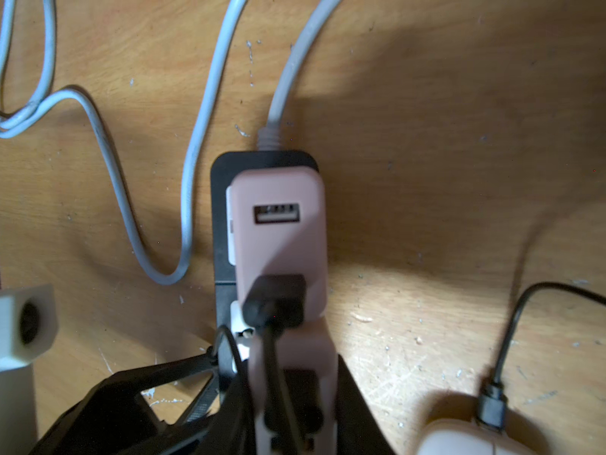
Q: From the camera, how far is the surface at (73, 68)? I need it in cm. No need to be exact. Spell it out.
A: Twenty-one centimetres
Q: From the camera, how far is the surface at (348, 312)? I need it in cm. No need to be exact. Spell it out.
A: Fourteen centimetres
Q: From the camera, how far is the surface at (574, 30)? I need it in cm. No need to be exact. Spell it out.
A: Ten centimetres
